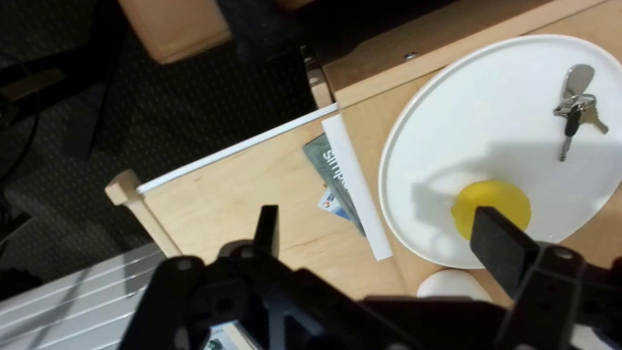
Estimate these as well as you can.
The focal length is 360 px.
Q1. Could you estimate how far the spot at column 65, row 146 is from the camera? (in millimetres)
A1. 1102 millimetres

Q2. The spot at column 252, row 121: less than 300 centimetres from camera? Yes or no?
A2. yes

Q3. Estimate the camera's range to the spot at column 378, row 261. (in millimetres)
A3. 486 millimetres

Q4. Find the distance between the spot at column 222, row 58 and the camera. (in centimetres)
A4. 106.7 centimetres

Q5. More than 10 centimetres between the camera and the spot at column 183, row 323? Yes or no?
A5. no

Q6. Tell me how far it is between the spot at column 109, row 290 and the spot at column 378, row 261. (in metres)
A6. 0.827 metres

